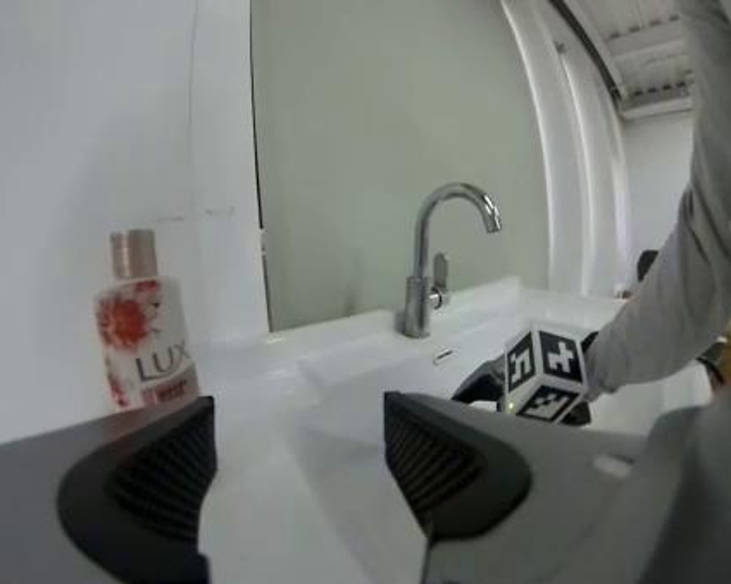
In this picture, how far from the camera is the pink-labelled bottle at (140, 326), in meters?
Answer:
0.117
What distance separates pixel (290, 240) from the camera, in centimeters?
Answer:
51.7
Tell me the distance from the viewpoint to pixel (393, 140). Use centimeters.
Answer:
63.3
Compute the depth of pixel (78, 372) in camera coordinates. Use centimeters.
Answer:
22.2
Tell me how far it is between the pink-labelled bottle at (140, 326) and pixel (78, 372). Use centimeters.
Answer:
30.5
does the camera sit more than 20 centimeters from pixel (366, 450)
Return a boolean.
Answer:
True
